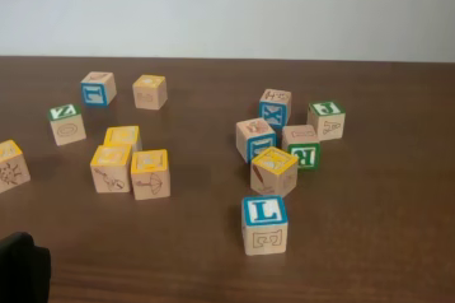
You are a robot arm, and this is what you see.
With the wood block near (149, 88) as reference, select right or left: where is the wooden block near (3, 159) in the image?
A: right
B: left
B
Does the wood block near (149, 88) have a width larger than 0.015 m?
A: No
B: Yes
B
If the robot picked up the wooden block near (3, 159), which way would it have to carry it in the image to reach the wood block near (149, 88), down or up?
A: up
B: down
A
